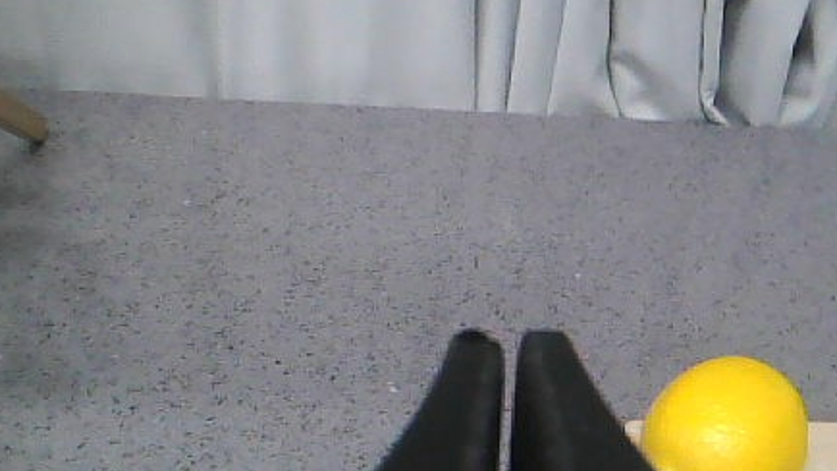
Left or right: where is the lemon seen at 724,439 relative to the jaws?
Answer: From what I can see, right.
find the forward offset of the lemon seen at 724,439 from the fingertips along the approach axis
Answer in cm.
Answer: 23.5cm forward.
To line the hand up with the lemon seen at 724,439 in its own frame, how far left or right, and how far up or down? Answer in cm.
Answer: It's 9.4cm right and 19.4cm down in the gripper's frame.
